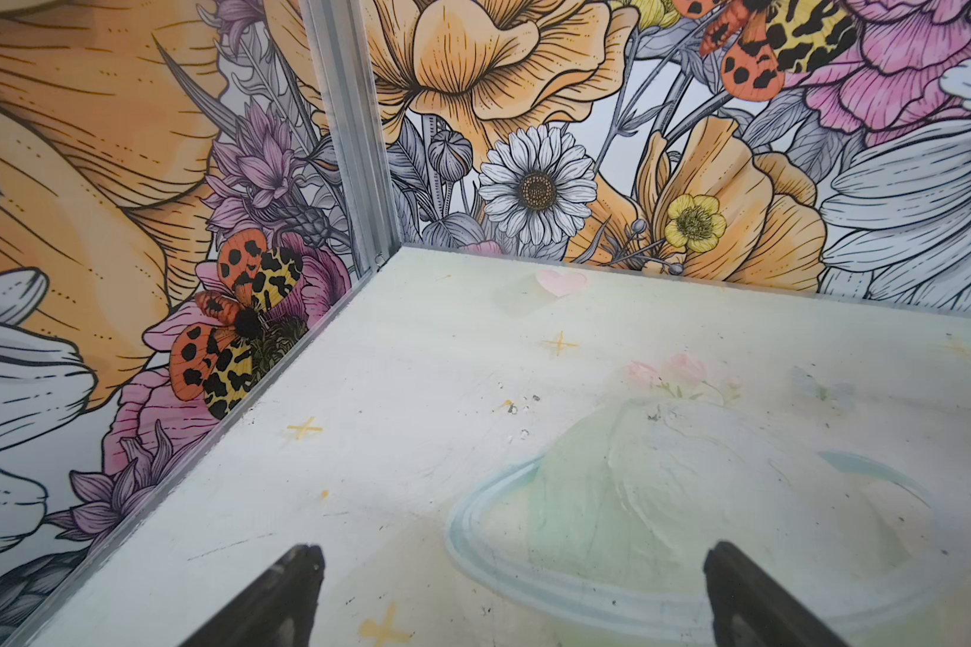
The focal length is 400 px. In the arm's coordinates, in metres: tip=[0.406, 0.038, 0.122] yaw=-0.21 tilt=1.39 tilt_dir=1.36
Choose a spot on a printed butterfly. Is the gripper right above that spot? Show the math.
Printed butterfly: at (210, 358)
Going straight down, the gripper lands: below the image
Gap right in the image ≈ -0.231 m
Gap up in the image ≈ 0.198 m
Image right, in the arm's axes = (cos(yaw), sin(yaw)) = (cos(-0.21), sin(-0.21)) = (0.978, -0.208)
Image up, in the arm's axes = (-sin(yaw), cos(yaw)) = (0.208, 0.978)
Move = gap right * image right + gap up * image up = -0.231 * (0.978, -0.208) + 0.198 * (0.208, 0.978) = (-0.185, 0.242) m
Goal = tip + move = (0.406, 0.038) + (-0.185, 0.242) = (0.221, 0.280) m
Length of the move = sqrt((-0.185)^2 + 0.242^2) = 0.305 m
Lined up (within 0.02 m)? 0.305 >= 0.02, so no
